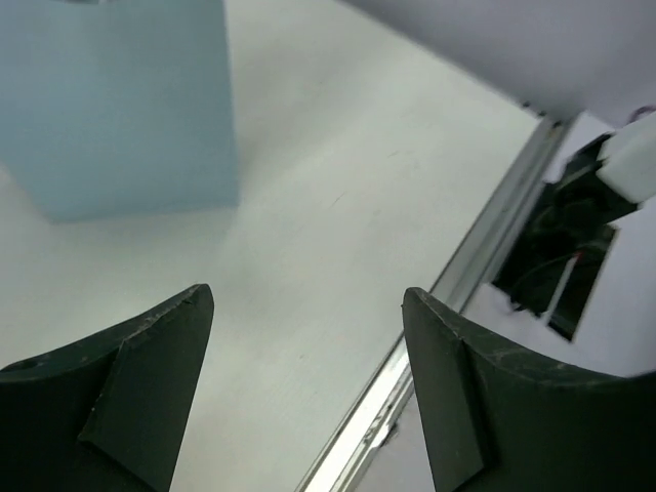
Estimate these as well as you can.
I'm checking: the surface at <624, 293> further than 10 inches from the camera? Yes.
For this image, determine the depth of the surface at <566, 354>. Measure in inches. About 18 inches.
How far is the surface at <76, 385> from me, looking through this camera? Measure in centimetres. About 7 centimetres.
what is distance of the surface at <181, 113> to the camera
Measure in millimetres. About 342 millimetres.
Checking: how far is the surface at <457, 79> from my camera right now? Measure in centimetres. About 65 centimetres.
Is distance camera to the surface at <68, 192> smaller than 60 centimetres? Yes.
